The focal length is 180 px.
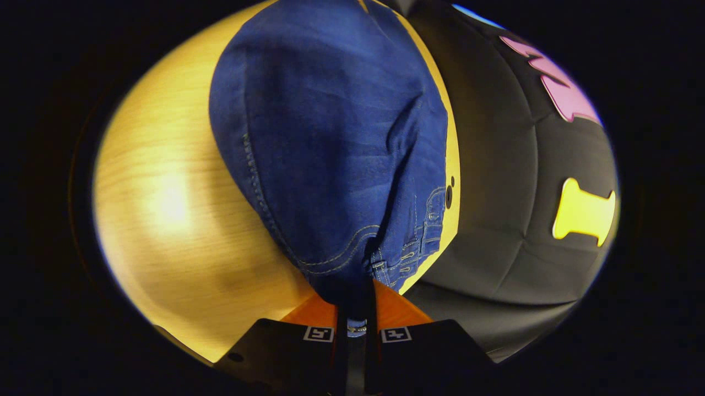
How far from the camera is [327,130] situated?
0.330ft

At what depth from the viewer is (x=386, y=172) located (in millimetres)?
143

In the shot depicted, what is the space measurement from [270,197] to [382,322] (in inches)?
3.75

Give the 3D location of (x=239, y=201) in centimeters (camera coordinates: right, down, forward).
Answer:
(-6.2, 0.0, 8.2)

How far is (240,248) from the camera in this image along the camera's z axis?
83 mm

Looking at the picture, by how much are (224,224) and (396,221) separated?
0.132 m

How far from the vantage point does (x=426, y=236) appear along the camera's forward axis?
233mm

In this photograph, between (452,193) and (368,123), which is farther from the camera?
(452,193)

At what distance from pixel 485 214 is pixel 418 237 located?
12.50 inches

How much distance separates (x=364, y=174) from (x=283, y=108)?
0.243ft

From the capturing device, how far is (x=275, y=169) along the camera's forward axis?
8.4 centimetres

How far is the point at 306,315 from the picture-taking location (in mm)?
76

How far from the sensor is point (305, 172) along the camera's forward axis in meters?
0.093

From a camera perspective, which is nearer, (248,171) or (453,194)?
(248,171)

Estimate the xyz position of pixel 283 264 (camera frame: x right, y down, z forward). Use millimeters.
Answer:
(-46, 47, 103)

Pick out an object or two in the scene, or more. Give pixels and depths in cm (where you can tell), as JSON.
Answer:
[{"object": "black booth wall", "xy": [512, 181]}, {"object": "jeans", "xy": [330, 137], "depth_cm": 10.2}]

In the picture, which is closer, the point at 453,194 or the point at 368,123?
the point at 368,123

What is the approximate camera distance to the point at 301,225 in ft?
0.312
